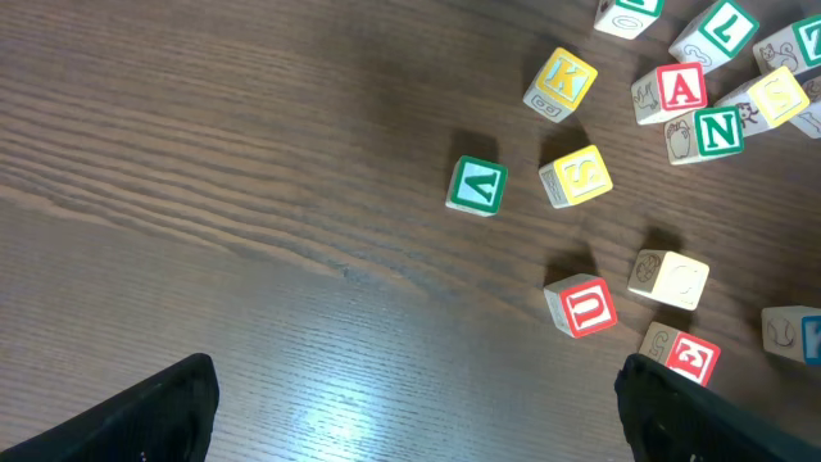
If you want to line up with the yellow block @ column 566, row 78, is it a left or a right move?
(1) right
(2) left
1
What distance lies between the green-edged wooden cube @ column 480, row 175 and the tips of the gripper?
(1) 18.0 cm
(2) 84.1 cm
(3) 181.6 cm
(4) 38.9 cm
1
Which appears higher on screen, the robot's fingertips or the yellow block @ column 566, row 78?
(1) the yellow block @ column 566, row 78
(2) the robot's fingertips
1
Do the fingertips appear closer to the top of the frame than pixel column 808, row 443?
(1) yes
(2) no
1
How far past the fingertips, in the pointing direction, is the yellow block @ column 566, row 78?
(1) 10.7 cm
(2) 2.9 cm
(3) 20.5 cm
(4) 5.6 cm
3
